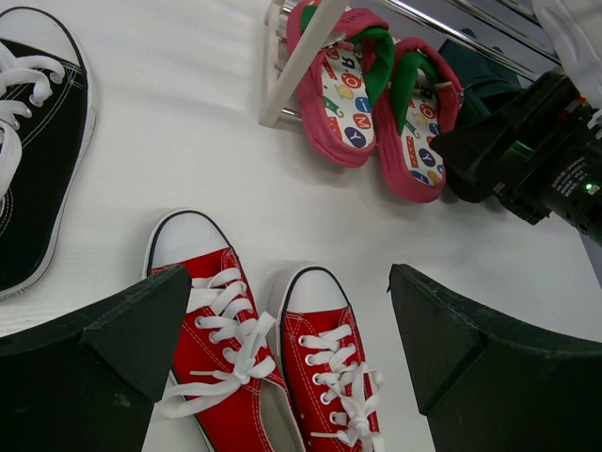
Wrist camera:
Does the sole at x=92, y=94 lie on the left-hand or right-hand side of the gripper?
Left.
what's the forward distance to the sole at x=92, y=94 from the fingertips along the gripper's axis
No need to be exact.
Around 227 millimeters.
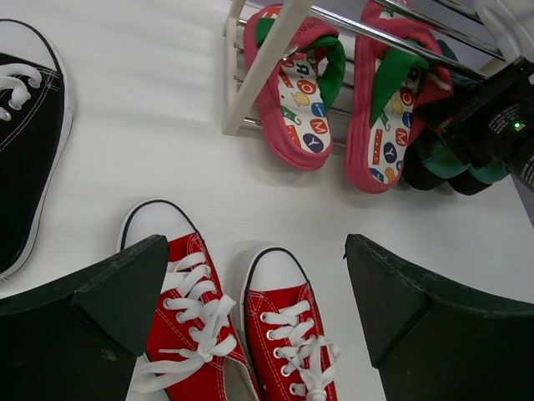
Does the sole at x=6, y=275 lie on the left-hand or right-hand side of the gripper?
Left.
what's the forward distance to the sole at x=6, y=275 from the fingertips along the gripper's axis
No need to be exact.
Around 38 millimeters.
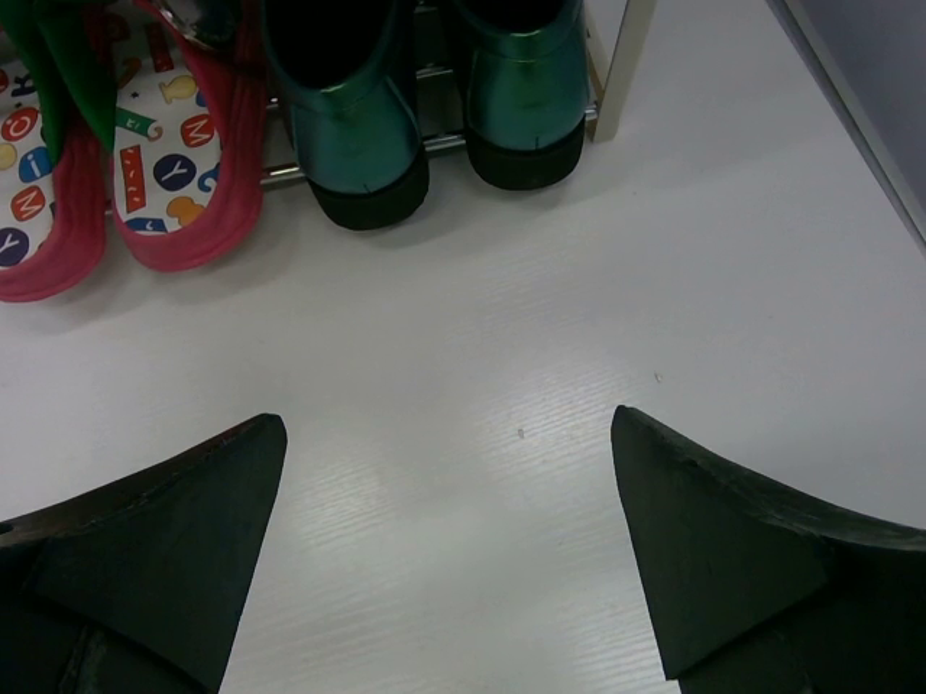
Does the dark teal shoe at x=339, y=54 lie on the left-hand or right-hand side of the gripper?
Left.
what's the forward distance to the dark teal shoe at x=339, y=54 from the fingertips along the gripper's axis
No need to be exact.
Around 208 millimeters.
